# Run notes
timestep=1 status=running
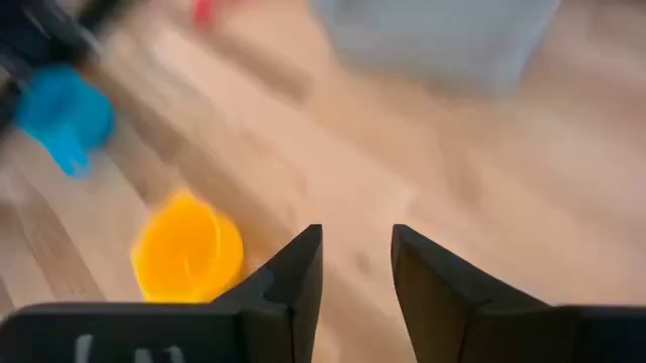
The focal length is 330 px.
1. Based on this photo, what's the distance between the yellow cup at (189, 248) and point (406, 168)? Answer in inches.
about 7.5 inches
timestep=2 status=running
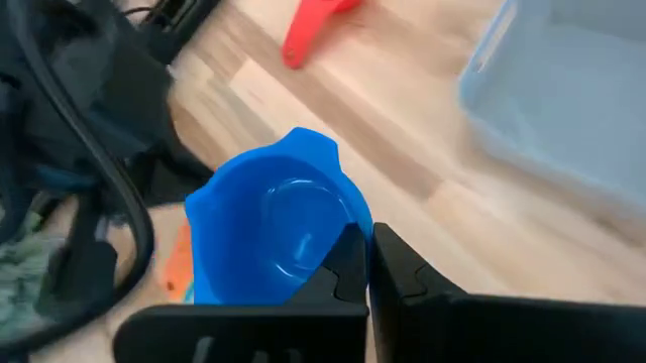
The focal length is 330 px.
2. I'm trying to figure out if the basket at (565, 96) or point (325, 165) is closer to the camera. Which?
point (325, 165)
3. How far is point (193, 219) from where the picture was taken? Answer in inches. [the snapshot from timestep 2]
about 4.5 inches
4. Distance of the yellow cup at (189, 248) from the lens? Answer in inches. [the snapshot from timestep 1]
about 10.7 inches
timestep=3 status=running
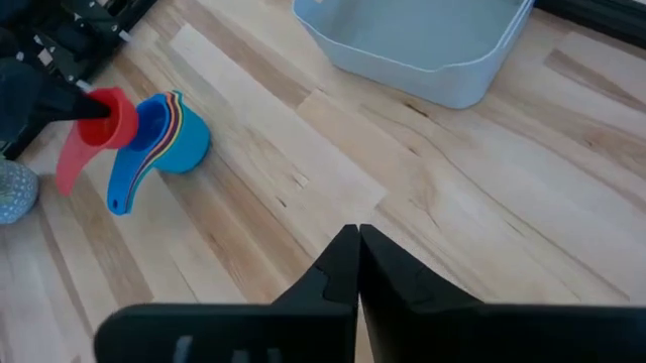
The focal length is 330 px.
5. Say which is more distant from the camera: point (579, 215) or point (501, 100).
point (501, 100)
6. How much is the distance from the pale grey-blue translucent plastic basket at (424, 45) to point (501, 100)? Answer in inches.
about 3.9 inches
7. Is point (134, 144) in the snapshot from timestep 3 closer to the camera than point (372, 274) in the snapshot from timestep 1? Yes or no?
no
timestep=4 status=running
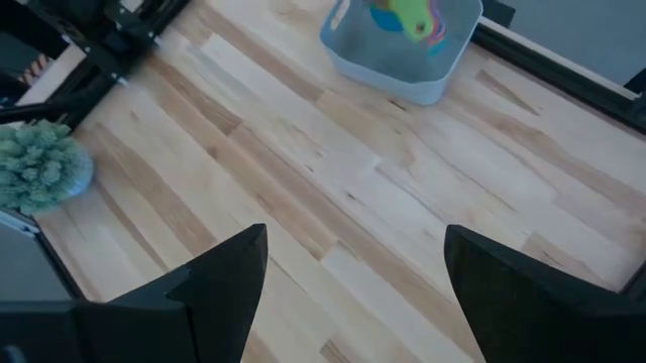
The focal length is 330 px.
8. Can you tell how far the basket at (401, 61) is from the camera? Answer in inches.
about 20.4 inches
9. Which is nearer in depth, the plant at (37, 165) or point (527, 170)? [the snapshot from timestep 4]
point (527, 170)
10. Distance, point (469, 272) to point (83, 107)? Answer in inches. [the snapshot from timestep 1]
about 17.5 inches
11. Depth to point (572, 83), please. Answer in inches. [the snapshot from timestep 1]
about 9.7 inches
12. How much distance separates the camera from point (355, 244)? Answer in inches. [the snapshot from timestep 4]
about 18.4 inches
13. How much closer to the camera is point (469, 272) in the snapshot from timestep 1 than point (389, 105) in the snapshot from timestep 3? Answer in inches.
10.6 inches
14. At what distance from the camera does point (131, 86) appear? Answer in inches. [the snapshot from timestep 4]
about 25.5 inches
